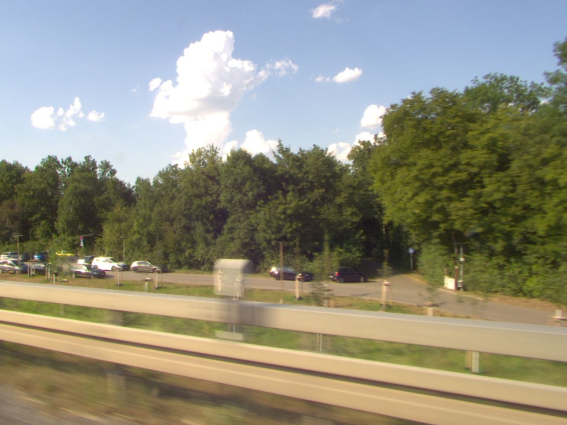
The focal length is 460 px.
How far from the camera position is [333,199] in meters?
56.0

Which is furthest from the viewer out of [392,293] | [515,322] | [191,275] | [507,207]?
[191,275]

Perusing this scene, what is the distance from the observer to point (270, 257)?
52.7m

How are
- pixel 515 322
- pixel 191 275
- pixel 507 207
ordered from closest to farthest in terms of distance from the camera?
pixel 515 322 < pixel 507 207 < pixel 191 275

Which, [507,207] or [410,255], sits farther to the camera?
[410,255]

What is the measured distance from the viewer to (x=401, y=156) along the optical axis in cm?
4232

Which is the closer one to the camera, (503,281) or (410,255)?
(503,281)

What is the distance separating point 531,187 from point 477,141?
256 inches

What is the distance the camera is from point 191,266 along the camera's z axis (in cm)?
5507

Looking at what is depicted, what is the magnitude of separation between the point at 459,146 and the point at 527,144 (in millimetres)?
4742

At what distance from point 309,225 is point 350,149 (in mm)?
28575

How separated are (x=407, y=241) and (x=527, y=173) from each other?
24.7 meters

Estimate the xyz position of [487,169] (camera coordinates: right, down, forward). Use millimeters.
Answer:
(15964, -3257, 38770)

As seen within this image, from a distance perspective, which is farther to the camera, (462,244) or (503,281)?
(462,244)

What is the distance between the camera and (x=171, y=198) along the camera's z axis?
68.5 meters

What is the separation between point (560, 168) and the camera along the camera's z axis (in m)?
33.5

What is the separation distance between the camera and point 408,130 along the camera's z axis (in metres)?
43.7

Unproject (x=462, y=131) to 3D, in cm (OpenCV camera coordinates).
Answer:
(1477, -652, 4089)

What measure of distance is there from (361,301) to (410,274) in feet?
59.2

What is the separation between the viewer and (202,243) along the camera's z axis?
54.6m

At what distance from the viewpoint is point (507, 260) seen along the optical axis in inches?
1488

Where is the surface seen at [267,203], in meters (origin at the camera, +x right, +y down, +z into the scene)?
(-2.00, -0.95, 53.04)

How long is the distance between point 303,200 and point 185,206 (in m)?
14.5
